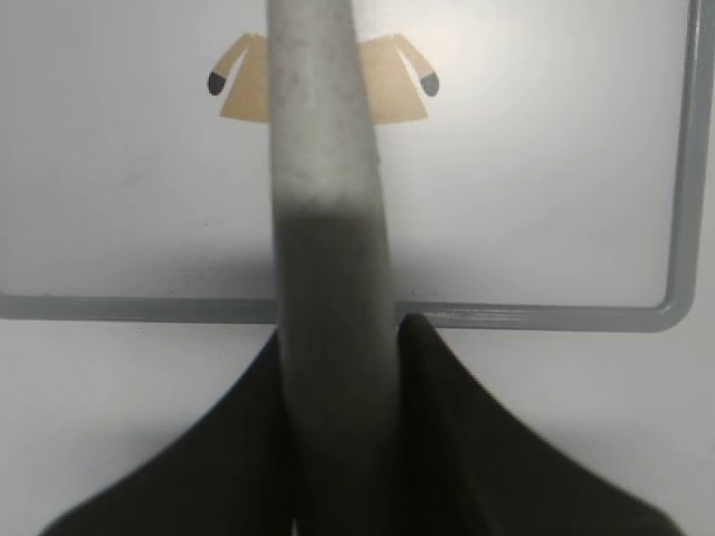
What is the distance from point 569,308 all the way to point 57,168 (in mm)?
165

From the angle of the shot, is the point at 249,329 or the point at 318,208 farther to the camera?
the point at 249,329

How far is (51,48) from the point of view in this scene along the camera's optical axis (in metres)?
0.169

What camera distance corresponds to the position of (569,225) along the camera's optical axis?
0.164 metres

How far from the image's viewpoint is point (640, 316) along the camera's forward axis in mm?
166

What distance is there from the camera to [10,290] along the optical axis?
0.182 meters

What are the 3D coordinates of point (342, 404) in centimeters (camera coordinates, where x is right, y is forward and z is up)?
(-0.3, 8.9, -2.6)

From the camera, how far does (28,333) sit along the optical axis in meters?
0.191

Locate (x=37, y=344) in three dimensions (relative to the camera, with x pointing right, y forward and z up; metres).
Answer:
(-0.112, 0.192, -0.034)

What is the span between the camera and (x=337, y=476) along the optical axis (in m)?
0.090

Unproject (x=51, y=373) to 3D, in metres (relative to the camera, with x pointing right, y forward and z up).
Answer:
(-0.107, 0.193, -0.044)

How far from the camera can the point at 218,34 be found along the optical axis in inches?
6.42

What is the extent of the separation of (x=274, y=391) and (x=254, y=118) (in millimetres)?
100

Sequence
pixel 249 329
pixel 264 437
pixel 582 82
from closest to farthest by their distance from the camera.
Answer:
pixel 264 437 < pixel 582 82 < pixel 249 329

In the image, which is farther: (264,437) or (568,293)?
(568,293)

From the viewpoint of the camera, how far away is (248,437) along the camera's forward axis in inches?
2.99

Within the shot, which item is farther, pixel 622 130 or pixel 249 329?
pixel 249 329

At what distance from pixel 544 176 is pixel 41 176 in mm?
156

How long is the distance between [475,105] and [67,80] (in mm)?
124

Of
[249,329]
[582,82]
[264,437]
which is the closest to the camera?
[264,437]

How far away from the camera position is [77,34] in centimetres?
16.7

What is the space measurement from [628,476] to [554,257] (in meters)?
0.079
